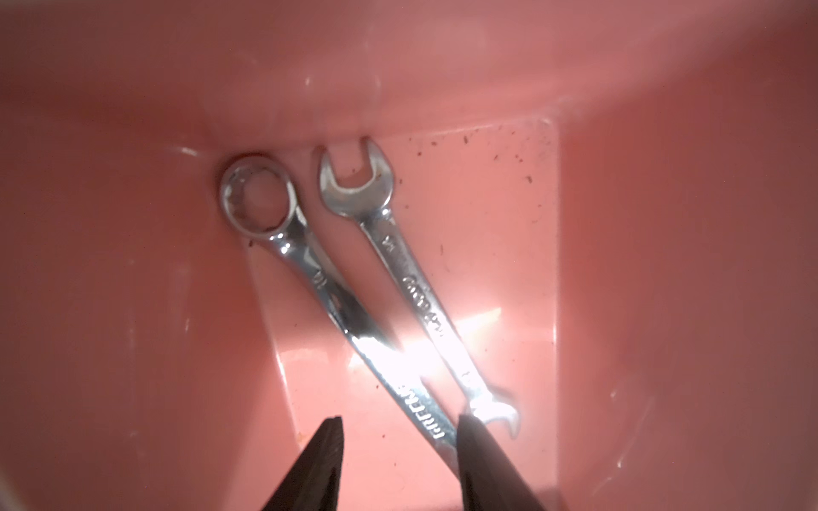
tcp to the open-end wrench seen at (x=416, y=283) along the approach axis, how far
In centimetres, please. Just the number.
4.3
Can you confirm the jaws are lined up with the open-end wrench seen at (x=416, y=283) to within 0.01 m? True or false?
false
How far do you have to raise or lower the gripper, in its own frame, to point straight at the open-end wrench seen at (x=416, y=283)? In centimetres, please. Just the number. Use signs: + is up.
2.3
